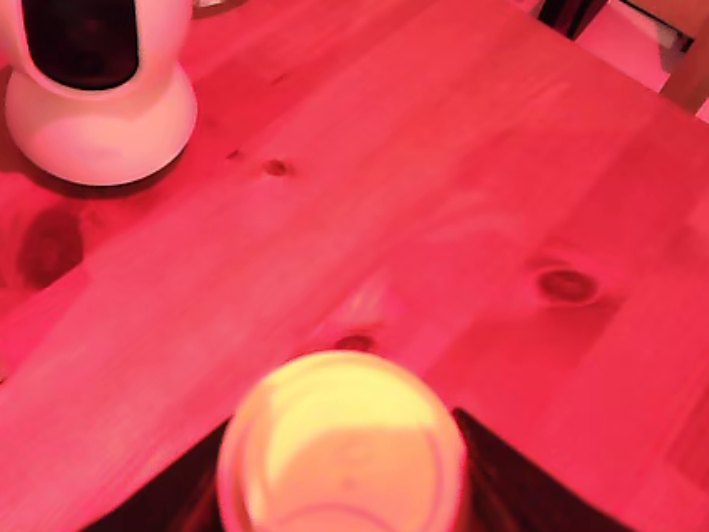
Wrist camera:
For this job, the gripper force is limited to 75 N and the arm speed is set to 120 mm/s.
- From where this photo was taken, how far away is the point located at (345, 475)? Answer in a sentence.
- The z-distance from the camera to the point located at (345, 475) is 96 mm.
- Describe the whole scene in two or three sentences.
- A wooden surface with dark knots fills most of the view, and everything has a strong red-pink tint. A pale, rounded device with a dark front panel stands at the upper left, and a round yellowish object sits at the bottom between dark gripper parts. Part of what looks like a chair shows at the upper right.
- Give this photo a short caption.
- Round yellowish object above a red-tinted wooden table
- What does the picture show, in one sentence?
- It shows a red-tinted wooden table with a white rounded device at the upper left and a round, yellowish object close to the camera at the bottom.
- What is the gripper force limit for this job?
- The gripper force limit is 75 N.
